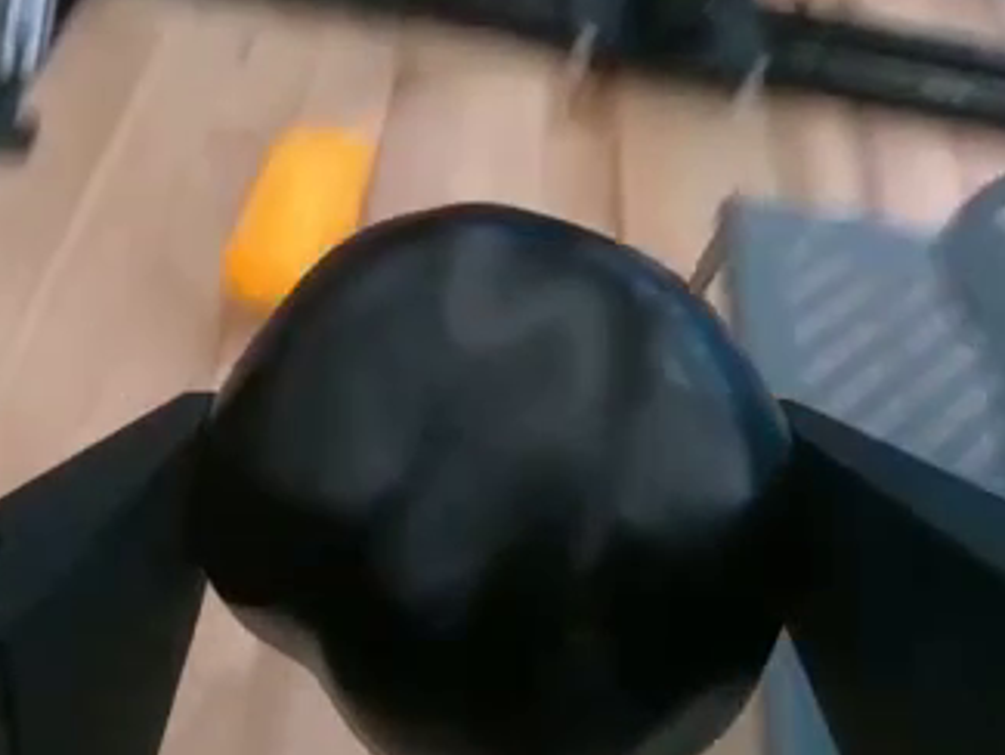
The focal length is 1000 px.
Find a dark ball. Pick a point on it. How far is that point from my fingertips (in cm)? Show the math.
Where the fingertips would meet: pixel (505, 435), depth ≈ 10.9 cm
Dark ball: pixel (496, 440), depth ≈ 8.0 cm
Forward = object depth - fingertip depth = 8.0 - 10.9 = -2.9 cm
Right of the fingertips ≈ -0.3 cm
Down from the fingertips ≈ -0.4 cm
Total distance = √(forward² + right² + down²) = √((-2.9)² + (-0.3)² + (-0.4)²) = 2.9 cm
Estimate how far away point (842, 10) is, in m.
0.686
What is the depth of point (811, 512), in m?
0.091
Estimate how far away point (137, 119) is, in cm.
53.7
